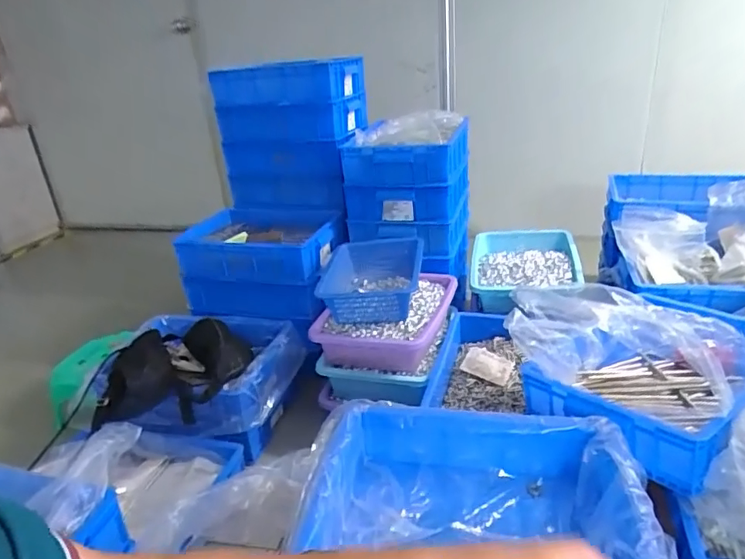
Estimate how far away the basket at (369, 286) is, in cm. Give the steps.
Endpoints: (317, 284), (418, 284)
Physical span ≈ 25.1 cm
Span in the image = 418 − 317 = 101 px
Focal length ≈ 510 px
Distance from the camera = focal length × physical span / span in the image = 510 × 25.1 / 101 = 126.7 cm
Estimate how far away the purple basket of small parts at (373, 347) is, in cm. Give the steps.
Endpoints: (309, 338), (457, 284)
Physical span ≈ 40.3 cm
Span in the image = √((457 − 309)² + (338 − 284)²) = 158 px
Distance from the camera = focal length × physical span / span in the image = 510 × 40.3 / 158 = 130.1 cm
